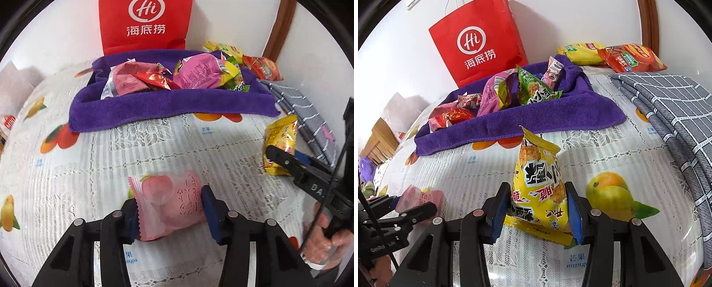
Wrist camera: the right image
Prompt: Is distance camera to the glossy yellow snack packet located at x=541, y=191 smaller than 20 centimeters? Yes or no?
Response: Yes.

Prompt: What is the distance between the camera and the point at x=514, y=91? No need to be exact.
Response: 21 centimeters.

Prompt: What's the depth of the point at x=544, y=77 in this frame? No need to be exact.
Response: 24 centimeters.

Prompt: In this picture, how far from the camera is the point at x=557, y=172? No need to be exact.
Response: 10 centimeters.

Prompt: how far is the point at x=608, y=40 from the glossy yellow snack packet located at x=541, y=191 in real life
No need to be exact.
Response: 55 centimeters.

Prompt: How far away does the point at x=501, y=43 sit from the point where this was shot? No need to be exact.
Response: 29 centimeters.

